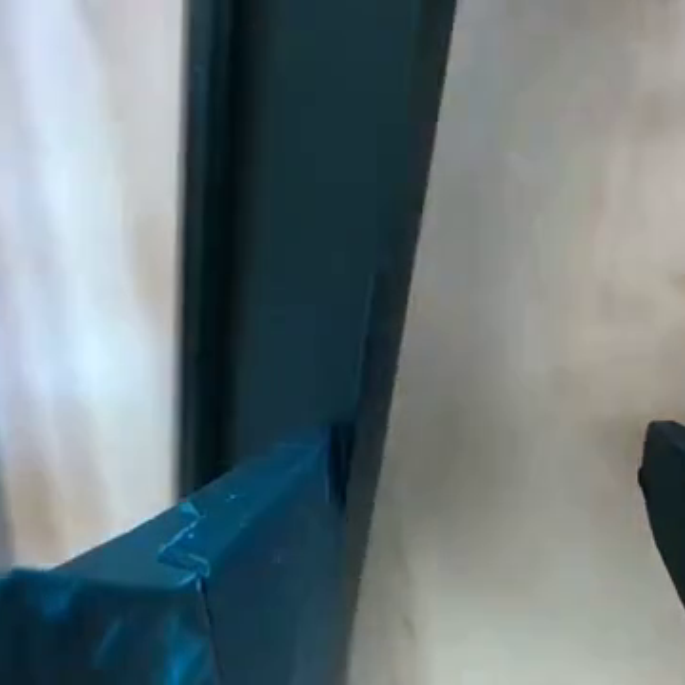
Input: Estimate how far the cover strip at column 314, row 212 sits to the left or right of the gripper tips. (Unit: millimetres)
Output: left 39 mm
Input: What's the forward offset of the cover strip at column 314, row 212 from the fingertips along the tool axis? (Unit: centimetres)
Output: 4.9 cm
